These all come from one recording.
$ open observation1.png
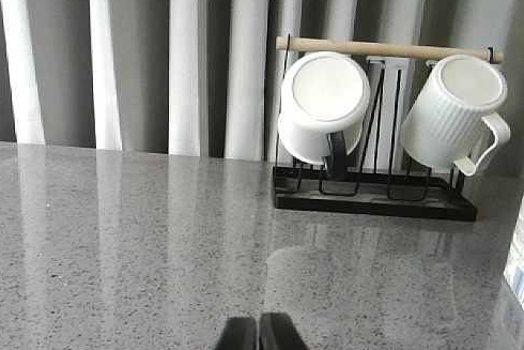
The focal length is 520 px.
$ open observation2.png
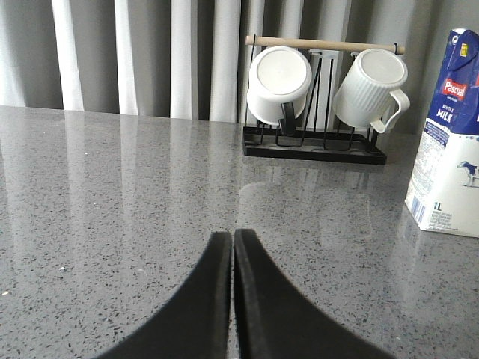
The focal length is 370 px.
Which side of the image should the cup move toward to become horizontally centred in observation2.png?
left

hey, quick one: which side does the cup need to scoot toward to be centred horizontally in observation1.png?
left

